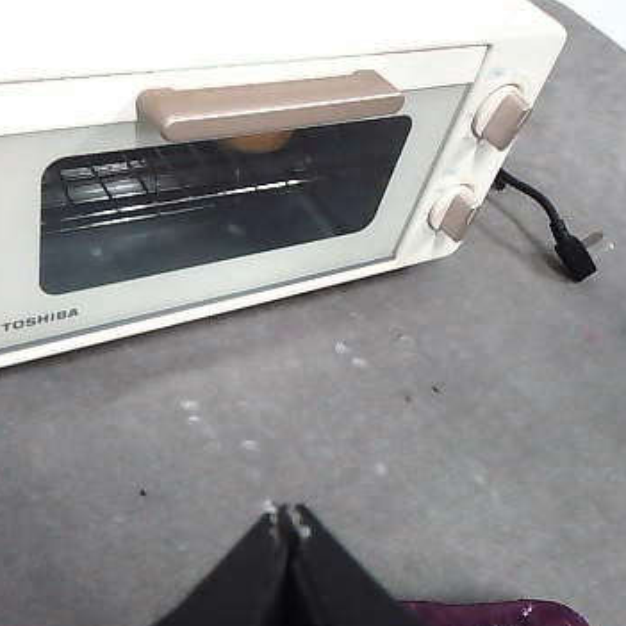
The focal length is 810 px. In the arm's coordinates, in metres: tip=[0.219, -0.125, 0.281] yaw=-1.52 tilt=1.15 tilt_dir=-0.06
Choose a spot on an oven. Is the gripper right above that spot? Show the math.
Oven: at (184, 136)
Where the gripper would land: below the image
Gap right in the image ~ -0.027 m
Gap up in the image ~ 0.255 m
Image right, in the arm's axes = (cos(yaw), sin(yaw)) = (cos(-1.52), sin(-1.52)) = (0.051, -0.999)
Image up, in the arm's axes = (-sin(yaw), cos(yaw)) = (0.999, 0.051)
Move = gap right * image right + gap up * image up = -0.027 * (0.051, -0.999) + 0.255 * (0.999, 0.051) = (0.253, 0.040) m
New position = tip + move = (0.219, -0.125) + (0.253, 0.040) = (0.472, -0.085) m
Length of the move = sqrt(0.253**2 + 0.040**2) = 0.256 m
Lined up (within 0.02 m)? 0.256 >= 0.02, so no
